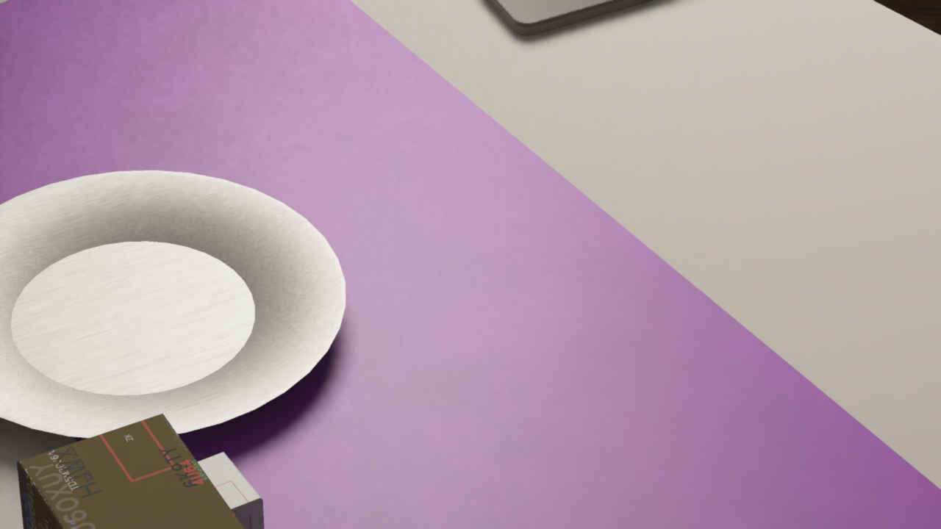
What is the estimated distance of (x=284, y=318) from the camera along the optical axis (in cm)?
184.7

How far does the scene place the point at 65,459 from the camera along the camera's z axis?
59.89 inches

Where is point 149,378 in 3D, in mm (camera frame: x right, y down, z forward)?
(-156, 55, 1821)

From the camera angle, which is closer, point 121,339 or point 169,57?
point 121,339

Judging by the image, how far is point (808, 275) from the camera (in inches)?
74.49

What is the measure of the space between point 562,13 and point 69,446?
61.1 centimetres

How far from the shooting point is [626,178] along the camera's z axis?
76.98 inches

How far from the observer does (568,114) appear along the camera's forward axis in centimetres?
200.0

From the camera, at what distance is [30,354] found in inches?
72.26

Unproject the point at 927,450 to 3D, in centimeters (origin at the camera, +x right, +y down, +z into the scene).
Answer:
(21.7, 8.8, 178.7)

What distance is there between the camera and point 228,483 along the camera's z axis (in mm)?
1626

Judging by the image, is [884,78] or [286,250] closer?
[286,250]

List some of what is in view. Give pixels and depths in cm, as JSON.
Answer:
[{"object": "plate", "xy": [157, 301], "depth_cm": 186.7}]

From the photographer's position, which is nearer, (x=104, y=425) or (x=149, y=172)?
(x=104, y=425)

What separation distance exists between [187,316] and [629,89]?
30.1cm

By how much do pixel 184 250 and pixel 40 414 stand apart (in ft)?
0.50

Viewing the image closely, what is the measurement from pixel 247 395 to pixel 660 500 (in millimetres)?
205

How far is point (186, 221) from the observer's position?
6.267ft
